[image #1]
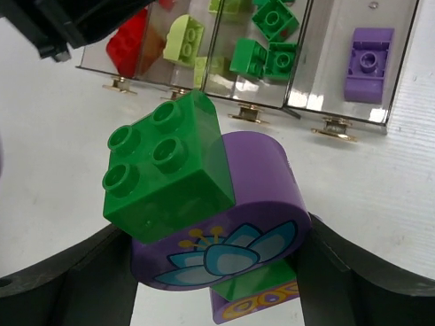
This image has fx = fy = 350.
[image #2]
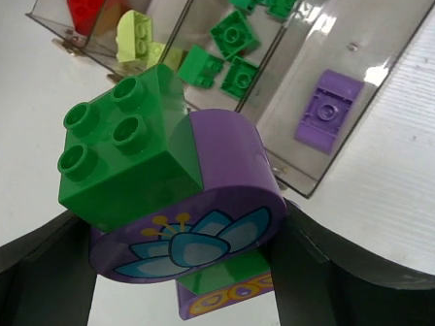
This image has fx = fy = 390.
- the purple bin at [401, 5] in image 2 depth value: 0.293 meters
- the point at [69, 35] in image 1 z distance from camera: 0.212 meters
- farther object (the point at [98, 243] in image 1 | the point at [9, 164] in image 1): the point at [9, 164] in image 1
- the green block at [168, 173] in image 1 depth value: 0.093 meters
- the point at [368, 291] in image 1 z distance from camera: 0.065 meters
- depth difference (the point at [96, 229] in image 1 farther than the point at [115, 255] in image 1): 0.346 meters
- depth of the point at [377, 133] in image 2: 0.307 meters
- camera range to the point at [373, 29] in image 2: 0.302 meters
